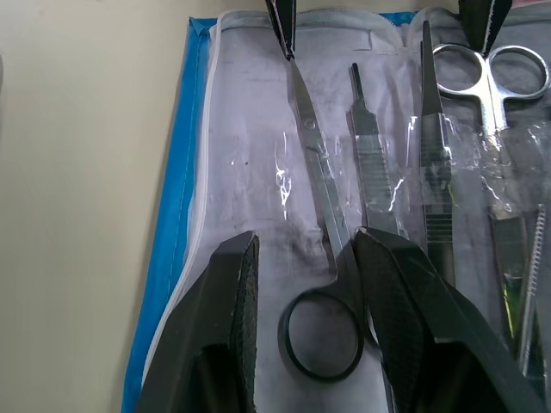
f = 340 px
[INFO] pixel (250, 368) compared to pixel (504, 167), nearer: pixel (250, 368)
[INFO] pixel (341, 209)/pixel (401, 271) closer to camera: pixel (401, 271)
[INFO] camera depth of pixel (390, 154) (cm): 11.5
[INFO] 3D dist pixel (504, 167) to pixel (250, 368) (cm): 10.0
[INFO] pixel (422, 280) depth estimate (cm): 6.7
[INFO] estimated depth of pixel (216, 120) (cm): 13.0
